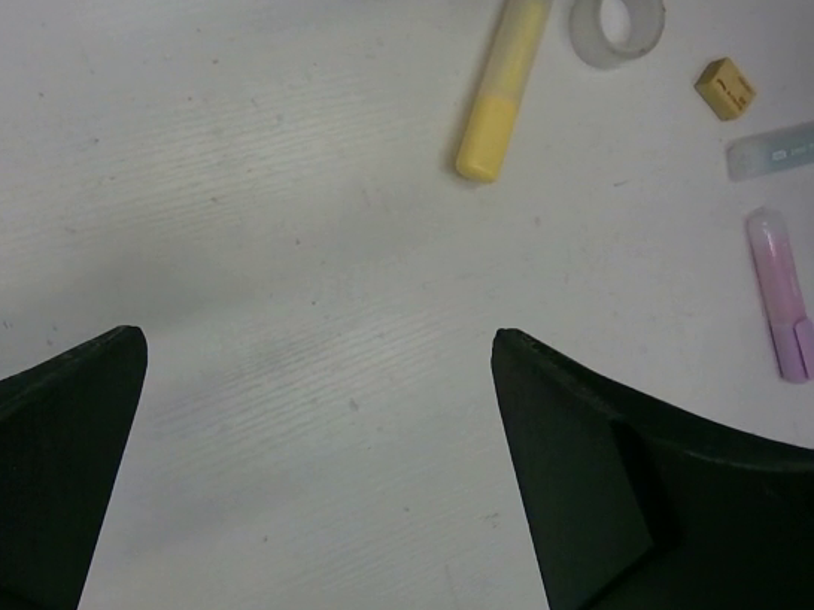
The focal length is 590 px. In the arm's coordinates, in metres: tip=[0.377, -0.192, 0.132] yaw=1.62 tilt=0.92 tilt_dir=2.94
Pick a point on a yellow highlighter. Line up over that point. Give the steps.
Yellow highlighter: at (518, 38)
Going straight down, the gripper lands at: (243, 311)
Gap right in the picture ≈ 0.140 m
Gap up in the picture ≈ 0.138 m
Picture right, in the arm's axes = (cos(yaw), sin(yaw)) = (cos(1.62), sin(1.62)) = (-0.049, 0.999)
Picture up, in the arm's axes = (-sin(yaw), cos(yaw)) = (-0.999, -0.049)
Move = gap right * picture right + gap up * picture up = 0.140 * (-0.049, 0.999) + 0.138 * (-0.999, -0.049) = (-0.145, 0.133) m
New position = tip + move = (0.377, -0.192) + (-0.145, 0.133) = (0.232, -0.059) m
Distance to move = sqrt((-0.145)^2 + 0.133^2) = 0.197 m
Lined up before the move (within 0.02 m)? 0.197 >= 0.02, so no
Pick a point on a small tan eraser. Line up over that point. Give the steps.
Small tan eraser: at (722, 85)
Going straight down, the gripper lands at: (243, 311)
Gap right in the picture ≈ 0.288 m
Gap up in the picture ≈ 0.129 m
Picture right, in the arm's axes = (cos(yaw), sin(yaw)) = (cos(1.62), sin(1.62)) = (-0.049, 0.999)
Picture up, in the arm's axes = (-sin(yaw), cos(yaw)) = (-0.999, -0.049)
Move = gap right * picture right + gap up * picture up = 0.288 * (-0.049, 0.999) + 0.129 * (-0.999, -0.049) = (-0.143, 0.281) m
New position = tip + move = (0.377, -0.192) + (-0.143, 0.281) = (0.234, 0.089) m
Distance to move = sqrt((-0.143)^2 + 0.281^2) = 0.315 m
Lined up before the move (within 0.02 m)? 0.315 >= 0.02, so no
